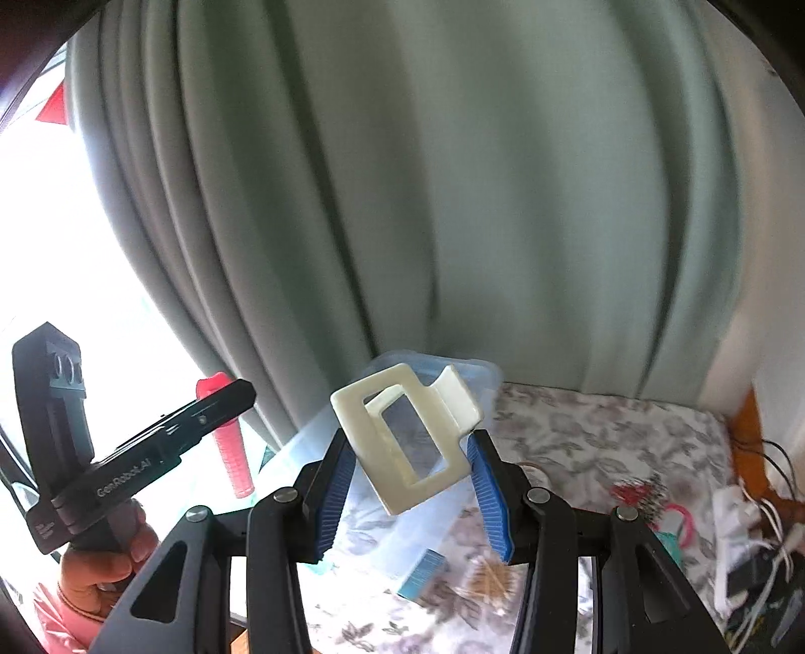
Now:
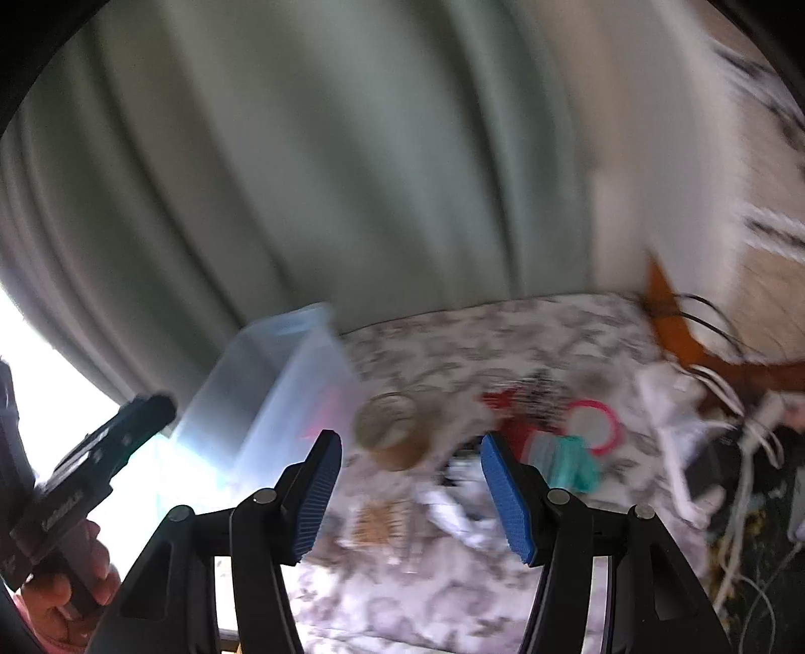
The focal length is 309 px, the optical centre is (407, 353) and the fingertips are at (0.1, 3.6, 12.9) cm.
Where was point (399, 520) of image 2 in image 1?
[514, 578]
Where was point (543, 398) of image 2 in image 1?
[655, 499]
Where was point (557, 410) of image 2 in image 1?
[660, 510]
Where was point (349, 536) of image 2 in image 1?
[464, 586]
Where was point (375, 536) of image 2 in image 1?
[488, 589]
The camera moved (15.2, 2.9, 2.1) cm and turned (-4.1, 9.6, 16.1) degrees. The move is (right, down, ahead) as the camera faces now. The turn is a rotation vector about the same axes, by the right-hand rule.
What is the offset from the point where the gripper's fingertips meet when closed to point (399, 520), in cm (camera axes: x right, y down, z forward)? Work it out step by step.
Same point in image 1: (514, 578)
Lens distortion: too large to triangulate
Depth ≈ 29.4 cm
Right of the camera ≈ -0.9 cm
Down from the camera ≈ 17.7 cm
From the fingertips = (right, down, depth) - fingertips = (-0.9, 17.7, 29.4) - (0.1, 3.6, 12.9) = (-1.0, 14.1, 16.5) cm
Between the fingers? no
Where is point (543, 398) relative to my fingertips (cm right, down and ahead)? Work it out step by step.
Same point in image 1: (655, 499)
Lens distortion: too large to triangulate
Depth ≈ 29.4 cm
Right of the camera ≈ 13.9 cm
Down from the camera ≈ 4.6 cm
From the fingertips = (right, down, depth) - fingertips = (13.9, 4.6, 29.4) - (0.1, 3.6, 12.9) = (13.8, 1.0, 16.5) cm
Between the fingers? no
